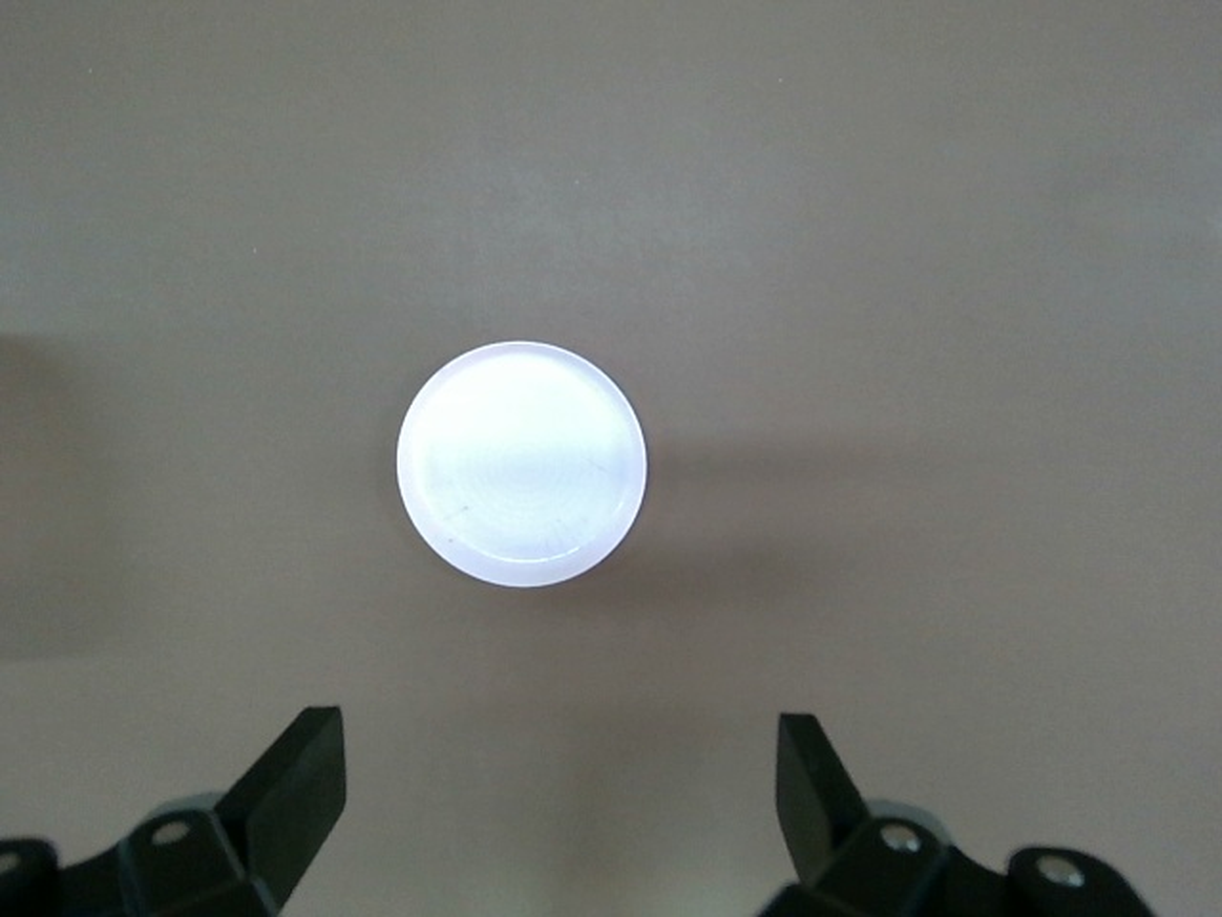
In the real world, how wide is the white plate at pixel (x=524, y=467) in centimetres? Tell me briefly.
Edge to edge, the white plate at pixel (x=524, y=467) spans 18.7 cm.
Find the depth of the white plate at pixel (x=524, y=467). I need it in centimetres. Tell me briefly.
The estimated depth of the white plate at pixel (x=524, y=467) from the camera is 56.4 cm.
